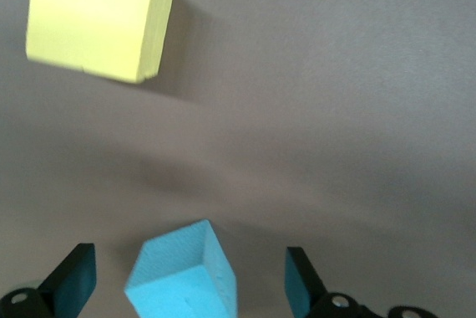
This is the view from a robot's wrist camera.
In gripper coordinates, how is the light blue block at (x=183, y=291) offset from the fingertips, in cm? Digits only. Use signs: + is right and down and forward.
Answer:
[-0.8, +4.3, +4.7]
